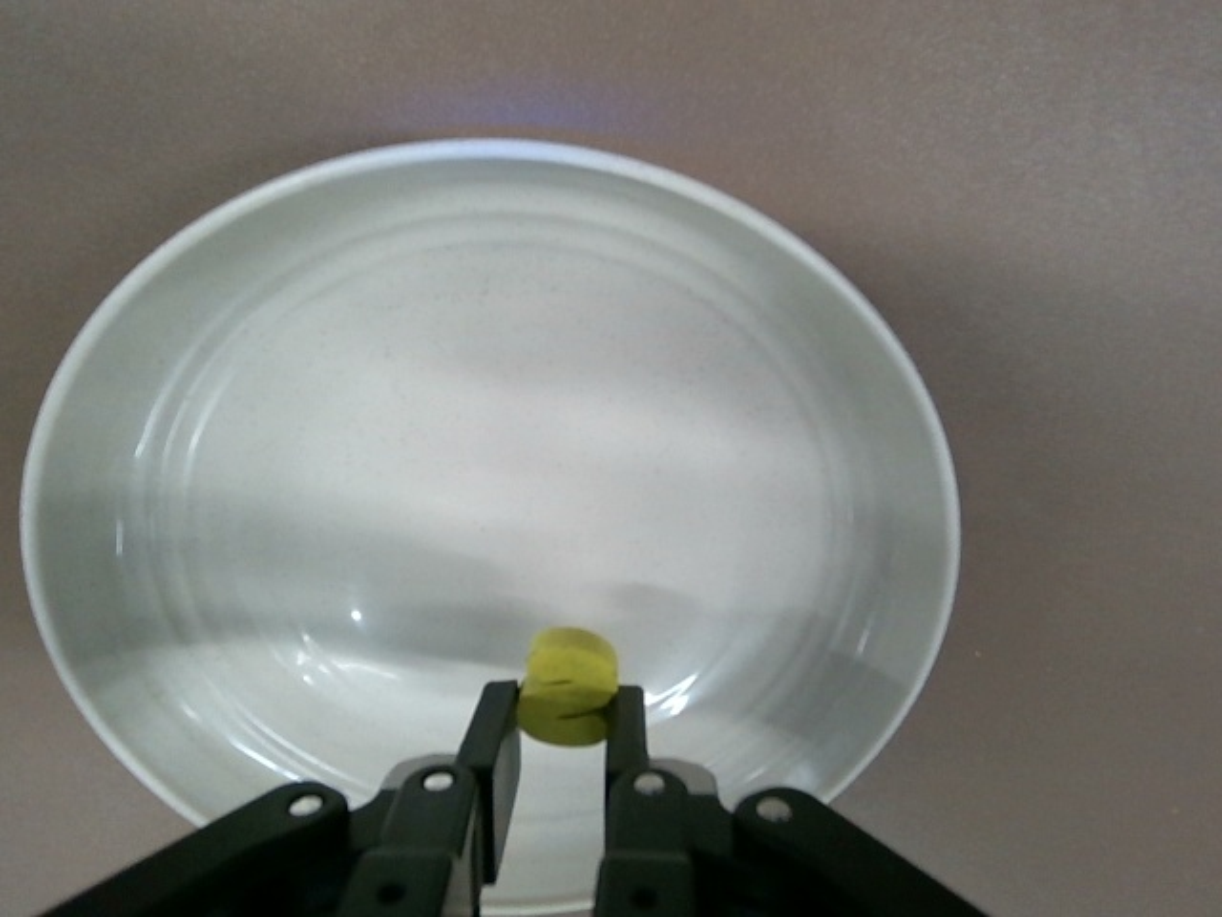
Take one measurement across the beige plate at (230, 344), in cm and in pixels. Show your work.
True size ≈ 18.3 cm
Edge pixels: (21, 491), (952, 464)
Size in the image = sqrt((952 - 21)^2 + (491 - 464)^2) = 931 px
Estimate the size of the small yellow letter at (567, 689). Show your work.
True size ≈ 2.4 cm
Edge pixels: (553, 745), (584, 629)
Size in the image = sqrt((584 - 553)^2 + (745 - 629)^2) = 120 px
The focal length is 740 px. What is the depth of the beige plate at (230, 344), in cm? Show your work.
Distance from the camera = focal length * true size / size in the image = 740 * 18.3 / 931 = 14.5 cm
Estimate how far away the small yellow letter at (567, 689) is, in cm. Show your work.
Distance from the camera = focal length * true size / size in the image = 740 * 2.4 / 120 = 14.8 cm
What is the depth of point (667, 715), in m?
0.203
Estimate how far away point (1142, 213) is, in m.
0.157
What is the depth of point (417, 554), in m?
0.178
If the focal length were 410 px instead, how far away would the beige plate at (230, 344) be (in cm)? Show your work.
Distance from the camera = focal length * true size / size in the image = 410 * 18.3 / 931 = 8.1 cm
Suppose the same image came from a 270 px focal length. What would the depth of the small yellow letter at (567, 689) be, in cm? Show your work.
Distance from the camera = focal length * true size / size in the image = 270 * 2.4 / 120 = 5.4 cm
